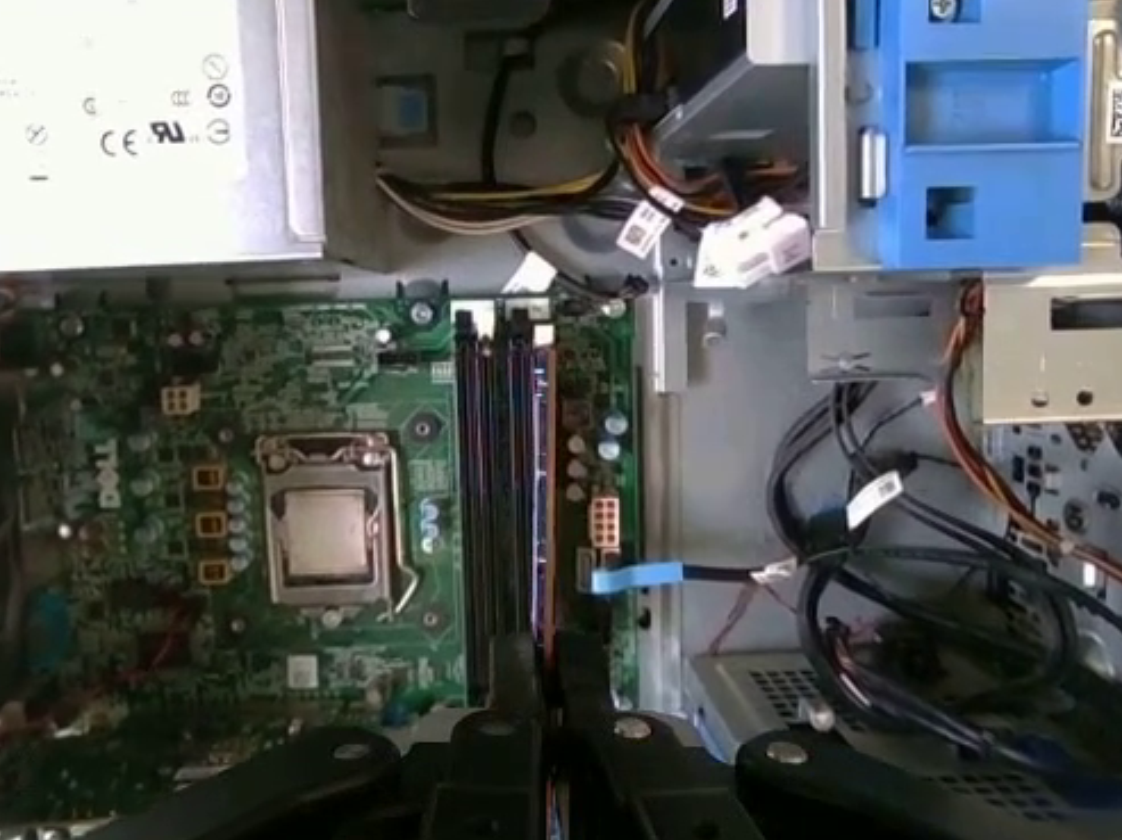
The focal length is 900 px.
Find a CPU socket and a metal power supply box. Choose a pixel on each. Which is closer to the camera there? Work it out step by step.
CPU socket: at (328, 483), depth ~ 34.1 cm
Metal power supply box: at (87, 73), depth ~ 19.0 cm
Comparison: 19.0 < 34.1
Answer: metal power supply box
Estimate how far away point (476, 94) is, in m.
0.340
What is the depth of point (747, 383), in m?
0.360
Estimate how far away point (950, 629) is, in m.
0.331
